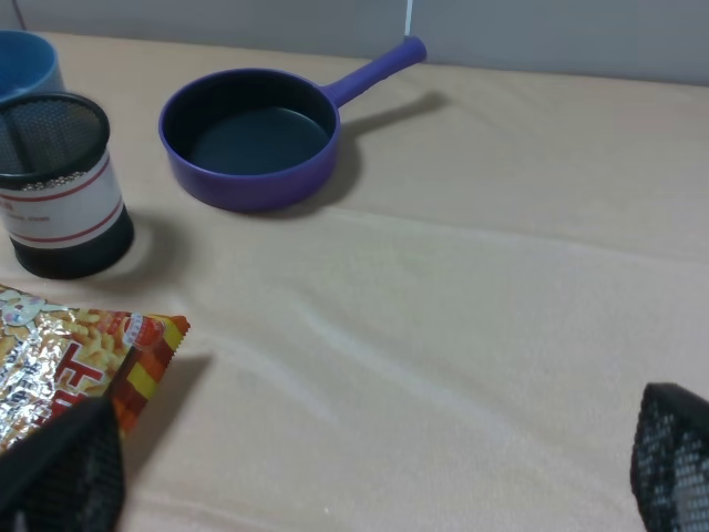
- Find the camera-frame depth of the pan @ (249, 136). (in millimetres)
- 583mm
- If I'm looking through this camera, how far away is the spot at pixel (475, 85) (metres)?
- 0.652m
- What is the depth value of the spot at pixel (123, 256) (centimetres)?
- 49.4cm
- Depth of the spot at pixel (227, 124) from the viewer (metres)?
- 0.594m
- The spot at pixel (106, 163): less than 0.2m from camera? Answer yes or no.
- No
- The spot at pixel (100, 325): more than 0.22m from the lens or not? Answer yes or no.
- Yes
